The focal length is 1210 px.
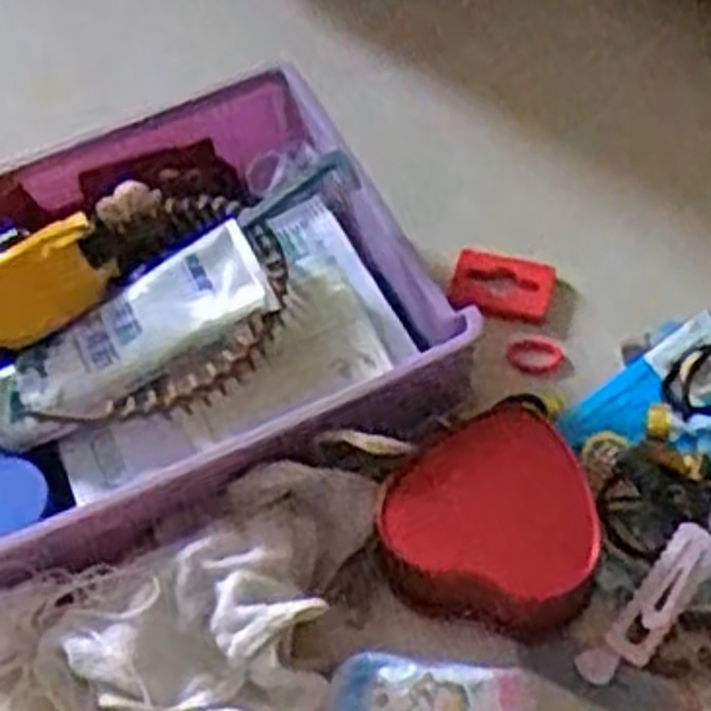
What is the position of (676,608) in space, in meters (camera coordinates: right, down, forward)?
(0.136, 0.107, 0.505)

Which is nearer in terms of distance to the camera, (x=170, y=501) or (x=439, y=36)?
(x=170, y=501)

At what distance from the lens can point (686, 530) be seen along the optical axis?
1.702 ft

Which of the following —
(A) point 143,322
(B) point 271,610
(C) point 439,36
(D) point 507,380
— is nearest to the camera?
(B) point 271,610

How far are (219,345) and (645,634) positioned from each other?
8.61 inches

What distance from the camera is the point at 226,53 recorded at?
3.062 feet

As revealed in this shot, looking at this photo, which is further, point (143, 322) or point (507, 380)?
point (507, 380)

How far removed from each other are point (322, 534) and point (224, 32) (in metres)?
0.511

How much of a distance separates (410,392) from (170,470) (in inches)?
4.96

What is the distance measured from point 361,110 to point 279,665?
1.476 feet

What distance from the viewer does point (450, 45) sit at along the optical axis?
2.495 feet

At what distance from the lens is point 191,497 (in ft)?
1.668

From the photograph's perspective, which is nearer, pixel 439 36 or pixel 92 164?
pixel 92 164

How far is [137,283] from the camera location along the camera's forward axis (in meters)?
0.539

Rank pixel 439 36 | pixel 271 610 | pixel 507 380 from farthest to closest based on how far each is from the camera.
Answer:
pixel 439 36, pixel 507 380, pixel 271 610

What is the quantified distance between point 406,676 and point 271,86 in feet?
0.963

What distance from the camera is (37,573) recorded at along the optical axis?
50.6cm

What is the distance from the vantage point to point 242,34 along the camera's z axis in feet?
3.005

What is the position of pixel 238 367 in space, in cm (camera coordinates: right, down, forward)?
(-5.0, 0.5, 52.5)

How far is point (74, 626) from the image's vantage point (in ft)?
1.609

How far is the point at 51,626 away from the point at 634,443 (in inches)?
10.32

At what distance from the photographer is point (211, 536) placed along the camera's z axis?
49.5cm

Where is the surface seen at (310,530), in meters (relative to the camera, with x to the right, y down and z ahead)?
(-0.019, 0.073, 0.503)
